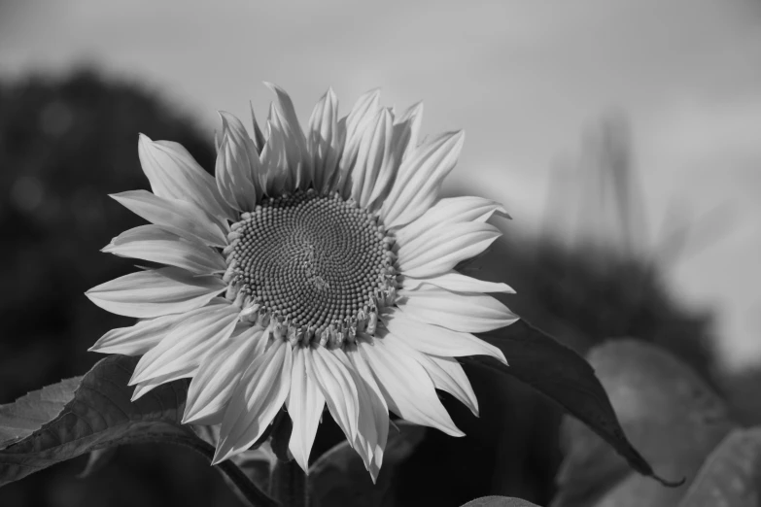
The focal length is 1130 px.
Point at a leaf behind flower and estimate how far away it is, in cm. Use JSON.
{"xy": [562, 384], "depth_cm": 41.7}
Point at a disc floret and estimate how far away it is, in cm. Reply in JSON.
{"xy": [311, 267], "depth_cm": 42.7}
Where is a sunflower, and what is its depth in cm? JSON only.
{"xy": [305, 277], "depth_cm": 42.2}
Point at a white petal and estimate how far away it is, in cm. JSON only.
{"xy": [155, 292], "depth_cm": 38.2}
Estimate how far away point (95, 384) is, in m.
0.367
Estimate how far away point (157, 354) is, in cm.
36.9
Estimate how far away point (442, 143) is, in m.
0.420
